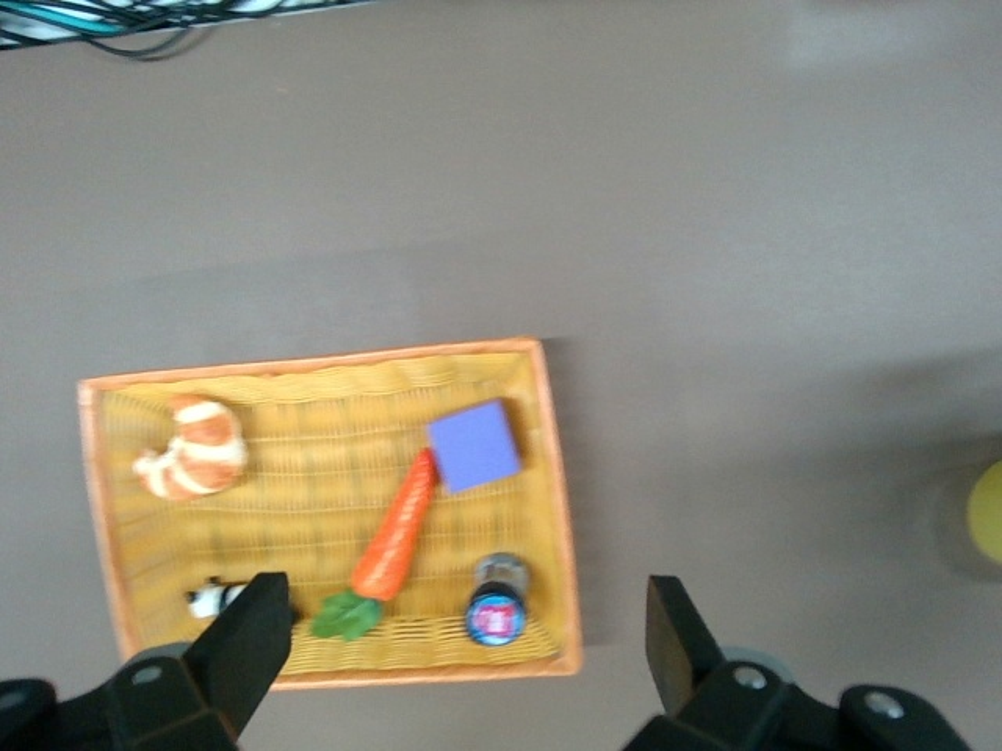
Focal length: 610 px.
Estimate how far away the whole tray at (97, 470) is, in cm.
52.0
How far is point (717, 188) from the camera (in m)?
0.539
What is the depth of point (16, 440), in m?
0.586
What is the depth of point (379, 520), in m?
0.567
